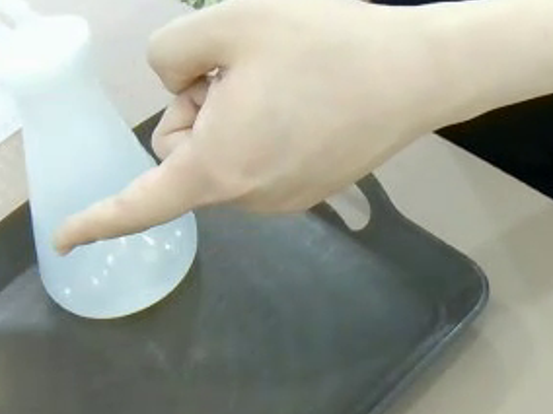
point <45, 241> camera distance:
401 mm
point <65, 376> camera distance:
409 mm
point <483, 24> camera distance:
249 mm
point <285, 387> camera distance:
384 mm
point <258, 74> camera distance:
244 mm
